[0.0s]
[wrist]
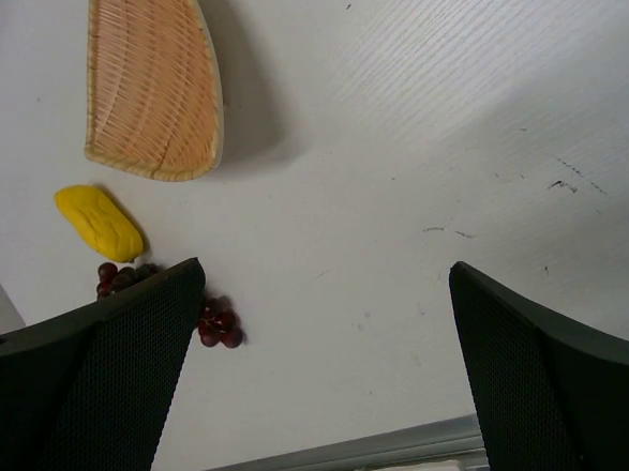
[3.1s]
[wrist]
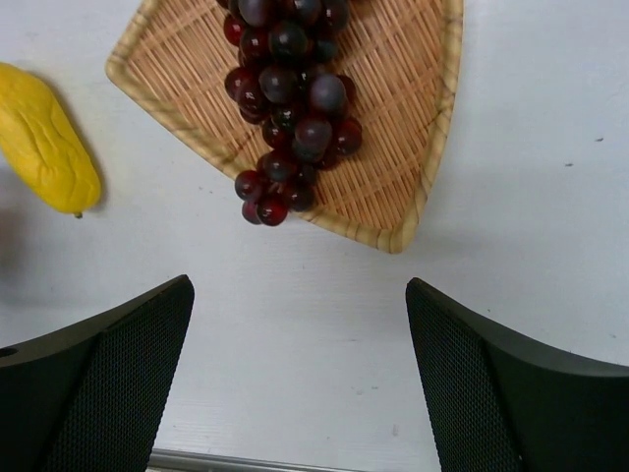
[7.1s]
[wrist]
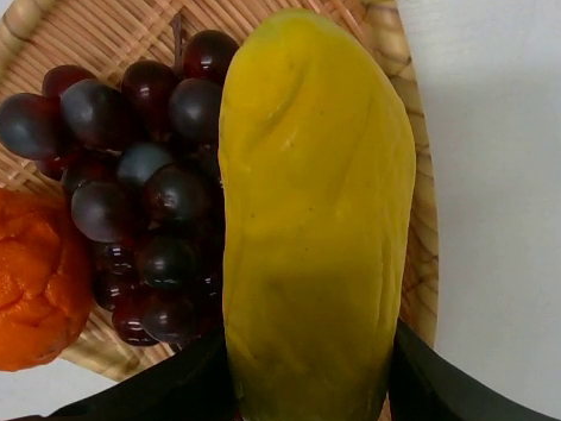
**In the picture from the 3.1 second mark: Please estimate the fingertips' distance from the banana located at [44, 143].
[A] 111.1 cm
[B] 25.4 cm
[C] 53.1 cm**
[B]

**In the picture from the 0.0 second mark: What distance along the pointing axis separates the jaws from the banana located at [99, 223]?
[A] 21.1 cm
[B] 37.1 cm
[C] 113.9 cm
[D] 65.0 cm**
[A]

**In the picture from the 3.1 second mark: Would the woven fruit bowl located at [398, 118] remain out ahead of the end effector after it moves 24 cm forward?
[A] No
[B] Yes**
[A]

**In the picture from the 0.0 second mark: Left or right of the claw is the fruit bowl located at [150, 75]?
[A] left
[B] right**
[A]

